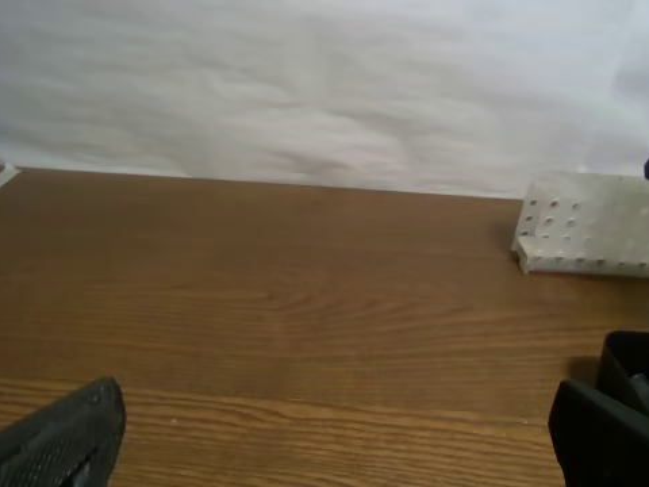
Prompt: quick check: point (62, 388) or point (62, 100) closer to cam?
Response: point (62, 388)

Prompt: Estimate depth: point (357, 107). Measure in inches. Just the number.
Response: 22.9

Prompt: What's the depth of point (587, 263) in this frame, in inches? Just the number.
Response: 17.8

